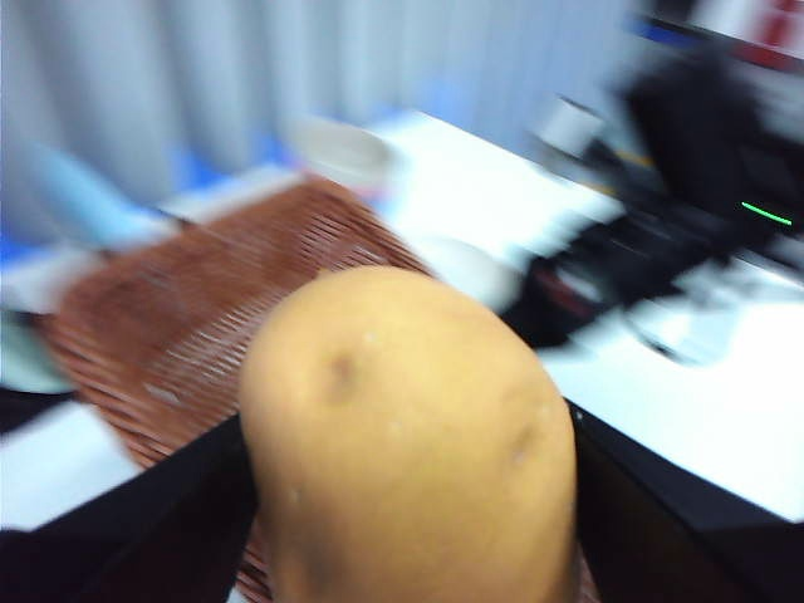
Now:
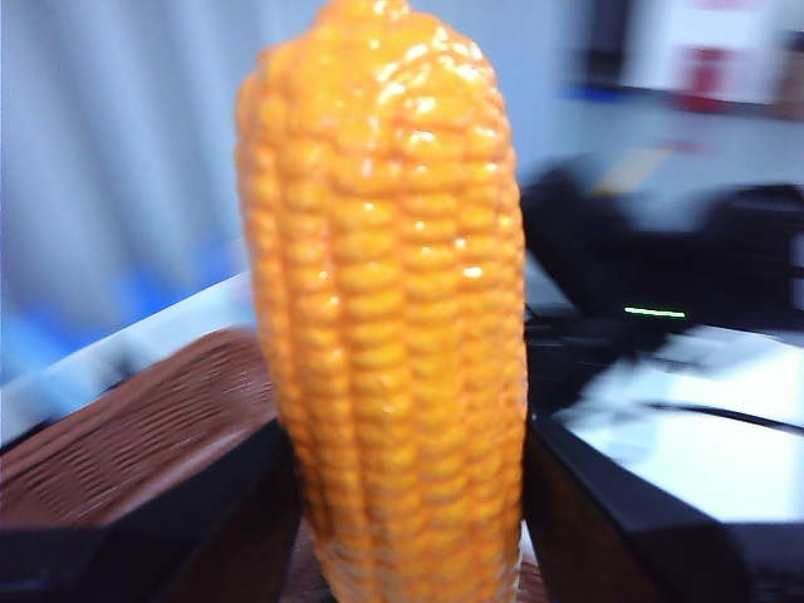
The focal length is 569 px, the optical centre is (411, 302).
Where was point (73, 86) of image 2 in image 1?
out of view
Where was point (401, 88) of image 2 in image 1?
out of view
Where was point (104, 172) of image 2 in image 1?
[175, 33]
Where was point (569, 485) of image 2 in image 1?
on the gripper
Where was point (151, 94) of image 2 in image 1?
out of view
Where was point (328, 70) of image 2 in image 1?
out of view
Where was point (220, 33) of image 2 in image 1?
out of view
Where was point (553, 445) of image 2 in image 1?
on the gripper
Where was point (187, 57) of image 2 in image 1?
out of view
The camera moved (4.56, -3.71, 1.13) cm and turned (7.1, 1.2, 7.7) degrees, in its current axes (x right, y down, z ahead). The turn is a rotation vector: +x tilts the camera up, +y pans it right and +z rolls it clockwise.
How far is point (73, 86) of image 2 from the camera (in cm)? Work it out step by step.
Same point in image 1: out of view, so can't triangulate
Depth ≈ 67.3 cm
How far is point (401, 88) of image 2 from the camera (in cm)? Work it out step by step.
Same point in image 1: out of view, so can't triangulate
Depth ≈ 8.5 cm
